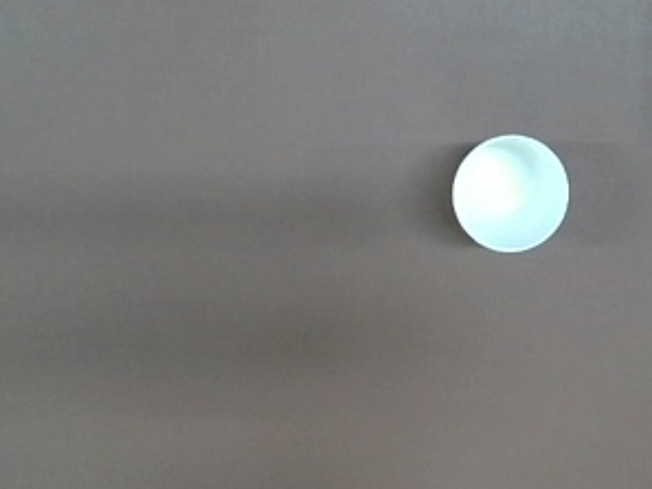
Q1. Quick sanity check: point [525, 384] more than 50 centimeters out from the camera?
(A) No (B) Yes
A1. B

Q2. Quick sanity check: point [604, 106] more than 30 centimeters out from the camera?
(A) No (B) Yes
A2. B

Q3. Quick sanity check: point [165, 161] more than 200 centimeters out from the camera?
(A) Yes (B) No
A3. B

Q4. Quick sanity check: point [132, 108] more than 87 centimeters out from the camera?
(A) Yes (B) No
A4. B

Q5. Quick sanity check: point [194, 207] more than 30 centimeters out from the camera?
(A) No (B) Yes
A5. B

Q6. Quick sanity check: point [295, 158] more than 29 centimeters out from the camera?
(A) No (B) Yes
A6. B

